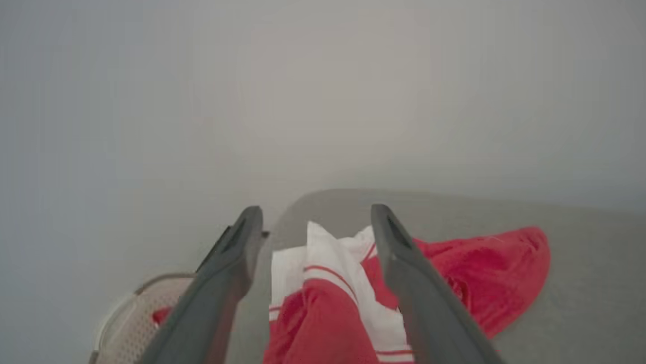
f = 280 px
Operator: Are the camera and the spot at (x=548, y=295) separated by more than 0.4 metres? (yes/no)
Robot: no
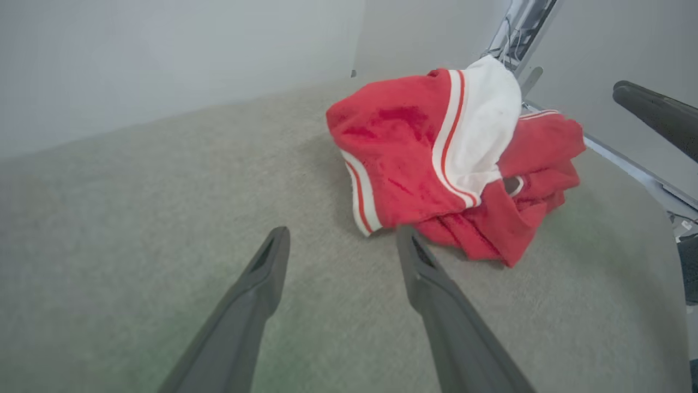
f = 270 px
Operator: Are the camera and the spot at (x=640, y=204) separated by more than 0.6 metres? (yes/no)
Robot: no
